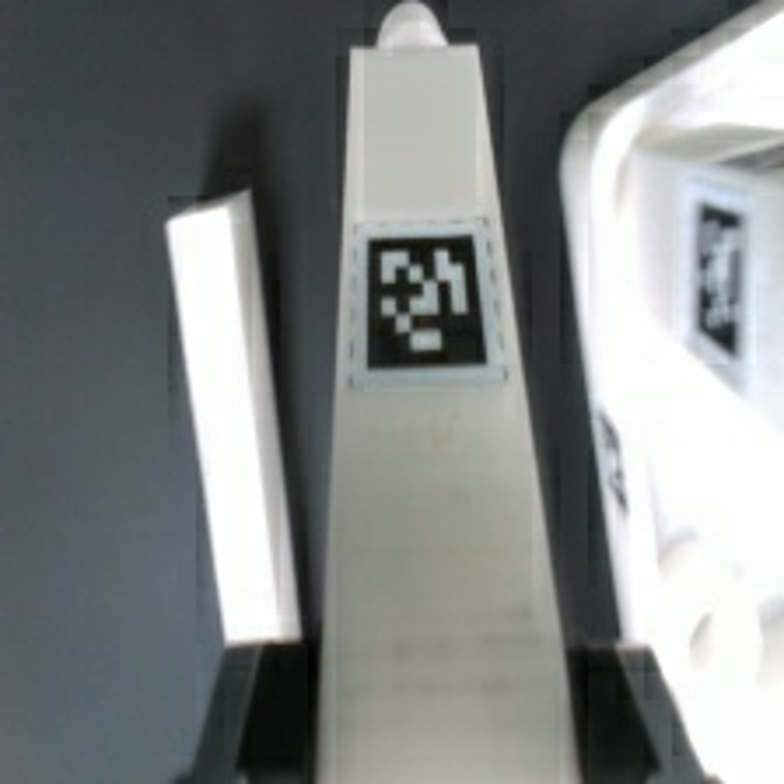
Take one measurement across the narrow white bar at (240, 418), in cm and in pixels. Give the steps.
Actual span ~ 3.0 cm
Opposite edges: (193, 424), (273, 414)
Span in pixels = sqrt((273 - 193)**2 + (424 - 414)**2) = 81 px
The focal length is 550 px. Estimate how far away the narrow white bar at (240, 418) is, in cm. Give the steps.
Depth = focal length * actual span / span in pixels = 550 * 3.0 / 81 = 20.4 cm
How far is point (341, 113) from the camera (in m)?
0.210
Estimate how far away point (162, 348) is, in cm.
22.3
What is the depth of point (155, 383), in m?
0.226
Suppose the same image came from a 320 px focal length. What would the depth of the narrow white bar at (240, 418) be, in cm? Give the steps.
Depth = focal length * actual span / span in pixels = 320 * 3.0 / 81 = 11.9 cm
